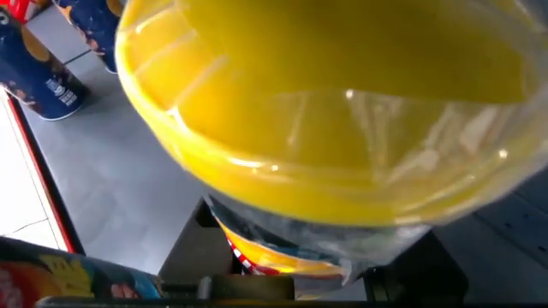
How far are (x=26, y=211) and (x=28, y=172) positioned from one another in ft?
0.167

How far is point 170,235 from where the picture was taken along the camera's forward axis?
270mm

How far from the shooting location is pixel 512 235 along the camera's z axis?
0.230m

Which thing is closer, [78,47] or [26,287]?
[26,287]

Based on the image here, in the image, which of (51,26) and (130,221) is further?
(51,26)

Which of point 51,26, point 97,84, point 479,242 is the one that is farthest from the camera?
point 51,26

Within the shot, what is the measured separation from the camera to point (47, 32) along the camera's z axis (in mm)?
483

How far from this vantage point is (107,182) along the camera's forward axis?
1.014 ft

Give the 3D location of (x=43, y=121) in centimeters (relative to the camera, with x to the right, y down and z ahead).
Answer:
(-29.8, -4.4, 36.7)

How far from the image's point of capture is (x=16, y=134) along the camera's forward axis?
1.185 feet

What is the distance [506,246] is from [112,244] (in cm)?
34.7

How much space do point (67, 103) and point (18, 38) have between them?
0.085 metres

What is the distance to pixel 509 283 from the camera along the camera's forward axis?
0.221 m

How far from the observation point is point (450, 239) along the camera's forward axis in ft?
0.787

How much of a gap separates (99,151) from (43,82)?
0.099 meters

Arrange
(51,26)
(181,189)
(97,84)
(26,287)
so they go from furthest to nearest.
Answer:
(51,26), (97,84), (181,189), (26,287)

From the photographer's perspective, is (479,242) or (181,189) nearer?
(479,242)

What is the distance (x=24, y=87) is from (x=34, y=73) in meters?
0.021

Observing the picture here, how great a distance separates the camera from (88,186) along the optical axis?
1.009 feet

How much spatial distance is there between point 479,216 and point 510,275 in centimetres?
4.7

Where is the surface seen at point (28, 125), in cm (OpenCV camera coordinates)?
(-31.6, -3.8, 36.6)

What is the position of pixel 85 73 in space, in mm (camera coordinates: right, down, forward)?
(-273, -119, 411)

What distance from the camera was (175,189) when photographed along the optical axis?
29.6cm
